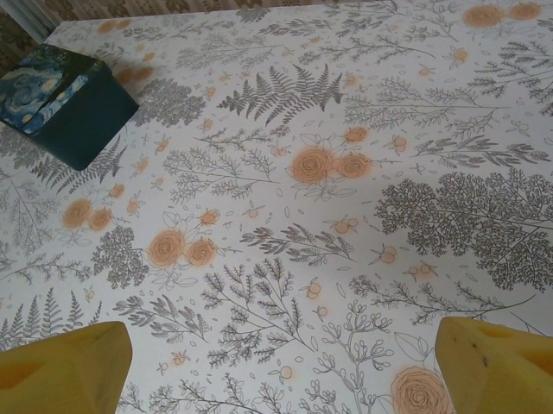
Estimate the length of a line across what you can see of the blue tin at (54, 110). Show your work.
Actual size ≈ 12.6 cm
Edges: (30, 138), (99, 60)
Size in the image = √((99 − 30)² + (138 − 60)²) = 104 px
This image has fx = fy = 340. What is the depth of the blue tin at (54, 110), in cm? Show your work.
Depth = focal length × actual size / size in the image = 340 × 12.6 / 104 = 41.2 cm
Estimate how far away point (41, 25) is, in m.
0.708
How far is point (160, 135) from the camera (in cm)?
43.4
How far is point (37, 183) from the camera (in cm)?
45.7
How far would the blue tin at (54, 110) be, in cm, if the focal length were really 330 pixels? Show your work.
Depth = focal length × actual size / size in the image = 330 × 12.6 / 104 = 40.0 cm
